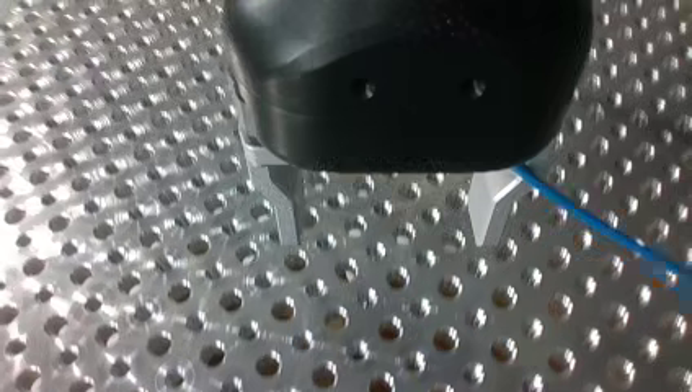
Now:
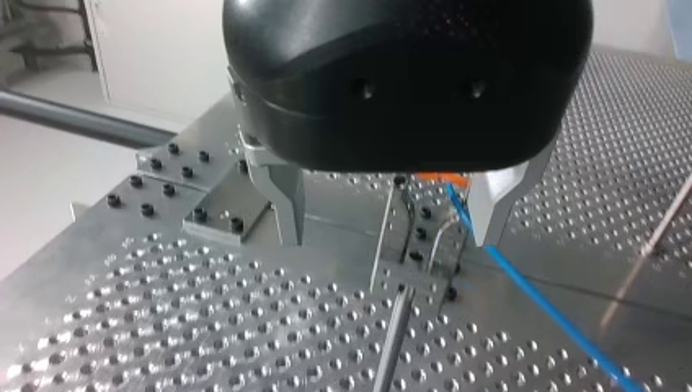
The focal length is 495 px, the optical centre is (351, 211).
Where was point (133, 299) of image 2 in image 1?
out of view
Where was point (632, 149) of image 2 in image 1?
out of view
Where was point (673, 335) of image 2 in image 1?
out of view
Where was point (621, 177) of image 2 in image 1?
out of view
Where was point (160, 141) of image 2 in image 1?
out of view
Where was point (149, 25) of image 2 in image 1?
out of view
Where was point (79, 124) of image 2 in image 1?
out of view
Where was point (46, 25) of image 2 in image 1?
out of view
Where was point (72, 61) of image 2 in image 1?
out of view
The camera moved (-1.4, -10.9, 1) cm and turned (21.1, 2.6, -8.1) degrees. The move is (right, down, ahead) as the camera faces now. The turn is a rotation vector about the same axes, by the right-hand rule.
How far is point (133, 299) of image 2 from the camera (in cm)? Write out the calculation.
In image 1: out of view, so can't triangulate
Depth by eye ≈ 32.3 cm
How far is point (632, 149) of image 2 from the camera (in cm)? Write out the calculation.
In image 1: out of view, so can't triangulate
Depth by eye ≈ 59.3 cm
